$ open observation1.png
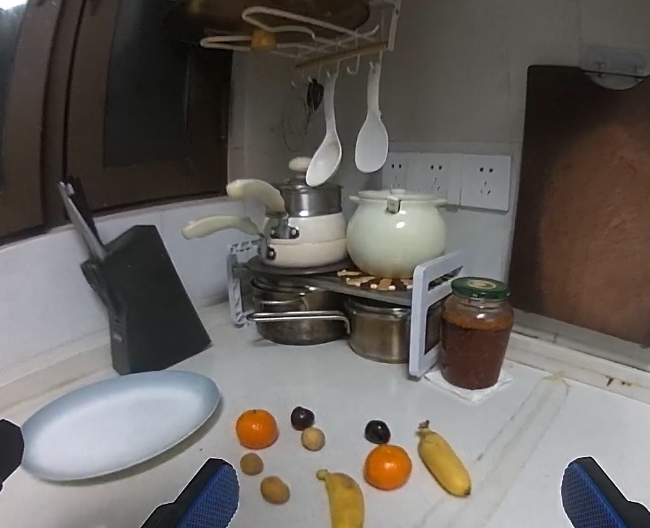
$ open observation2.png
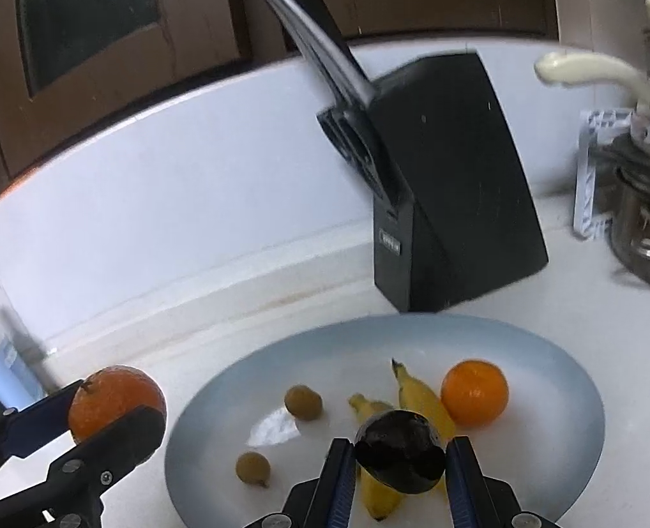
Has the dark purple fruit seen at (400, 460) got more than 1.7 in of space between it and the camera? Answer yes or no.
yes
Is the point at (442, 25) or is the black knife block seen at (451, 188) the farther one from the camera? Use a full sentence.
Of the point at (442, 25) and the black knife block seen at (451, 188), the more remote from the camera is the point at (442, 25).
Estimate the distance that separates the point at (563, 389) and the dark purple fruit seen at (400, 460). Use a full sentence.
The actual distance between the point at (563, 389) and the dark purple fruit seen at (400, 460) is close to 7 in.
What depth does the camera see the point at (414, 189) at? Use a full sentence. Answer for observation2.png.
From where the picture was taken, the point at (414, 189) is about 12 in away.
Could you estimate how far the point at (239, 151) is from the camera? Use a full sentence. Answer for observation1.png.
Measured from the camera, the point at (239, 151) is 32 in away.
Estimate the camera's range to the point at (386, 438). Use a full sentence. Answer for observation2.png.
The distance between the lens and the point at (386, 438) is 4 in.
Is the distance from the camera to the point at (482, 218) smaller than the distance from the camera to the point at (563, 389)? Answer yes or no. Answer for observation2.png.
no
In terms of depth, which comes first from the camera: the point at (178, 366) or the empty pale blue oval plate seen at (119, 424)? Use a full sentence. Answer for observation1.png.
When the point at (178, 366) and the empty pale blue oval plate seen at (119, 424) are compared by distance to the camera, the closer is the empty pale blue oval plate seen at (119, 424).
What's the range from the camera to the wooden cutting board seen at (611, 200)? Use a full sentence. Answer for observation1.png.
From the lens, the wooden cutting board seen at (611, 200) is about 17 in away.
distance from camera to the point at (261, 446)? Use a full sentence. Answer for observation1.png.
The scene depth at the point at (261, 446) is 16 in.
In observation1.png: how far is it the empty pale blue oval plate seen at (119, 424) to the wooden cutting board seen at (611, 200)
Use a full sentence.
Taking depth into account, the empty pale blue oval plate seen at (119, 424) and the wooden cutting board seen at (611, 200) are 29 in apart.
